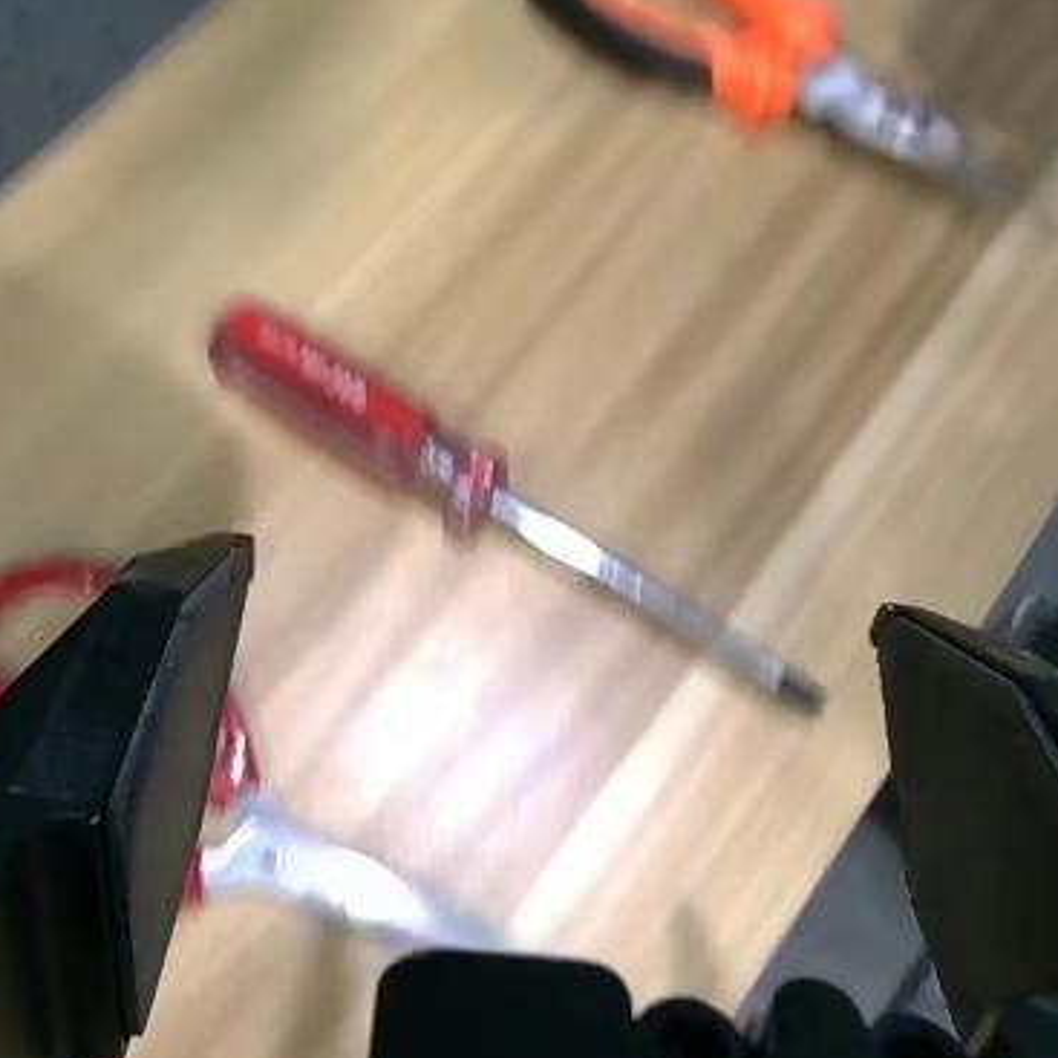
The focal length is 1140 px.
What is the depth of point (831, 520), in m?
0.297
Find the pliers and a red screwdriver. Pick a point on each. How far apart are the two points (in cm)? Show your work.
Pliers: pixel (776, 70), depth ≈ 32.7 cm
Red screwdriver: pixel (263, 353), depth ≈ 29.3 cm
Difference across the image ≈ 16.7 cm
Depth difference = 32.7 - 29.3 = 3.4 cm
Straight-line distance = sqrt(difference across the image^2 + depth difference^2) = sqrt(16.7^2 + 3.4^2) = 17.0 cm
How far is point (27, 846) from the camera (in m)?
0.077
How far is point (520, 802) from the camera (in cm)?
27.5
